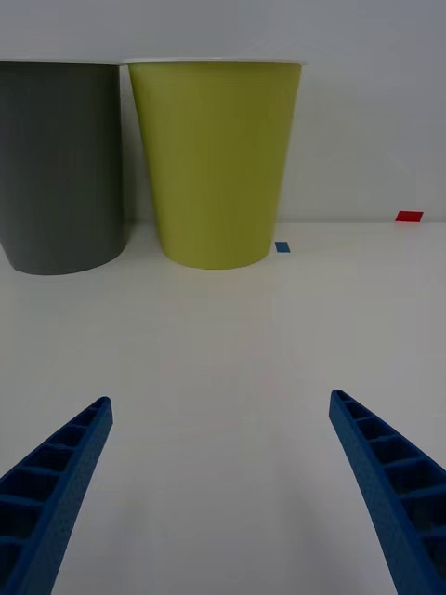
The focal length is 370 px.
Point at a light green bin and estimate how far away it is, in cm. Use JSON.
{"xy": [218, 163], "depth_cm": 39.1}
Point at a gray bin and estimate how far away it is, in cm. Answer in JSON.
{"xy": [57, 168], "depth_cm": 38.5}
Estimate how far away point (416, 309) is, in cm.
39.6
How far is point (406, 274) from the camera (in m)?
0.47
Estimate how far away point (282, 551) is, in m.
0.19
